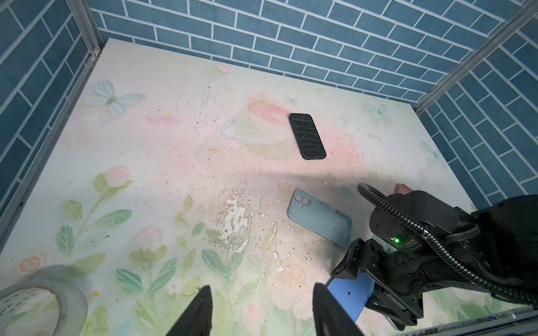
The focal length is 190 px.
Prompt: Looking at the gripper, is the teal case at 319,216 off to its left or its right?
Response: The answer is right.

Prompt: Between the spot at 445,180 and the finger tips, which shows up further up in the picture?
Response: The spot at 445,180 is further up in the picture.

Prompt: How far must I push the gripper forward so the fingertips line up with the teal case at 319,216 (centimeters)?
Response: About 28.9 centimeters, forward only.

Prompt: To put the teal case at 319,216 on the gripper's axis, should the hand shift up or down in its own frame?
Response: To aim directly at the teal case at 319,216, the end effector must shift, in its own frame, down.

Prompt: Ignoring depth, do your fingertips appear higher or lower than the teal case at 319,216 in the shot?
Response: The fingertips are lower in the shot.

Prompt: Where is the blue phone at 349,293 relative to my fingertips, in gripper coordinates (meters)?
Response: Measured from the fingertips in the tool frame, the blue phone at 349,293 lies 0.169 meters to the right, 0.245 meters down and 0.168 meters forward.

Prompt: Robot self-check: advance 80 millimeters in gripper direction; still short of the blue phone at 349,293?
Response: Yes.

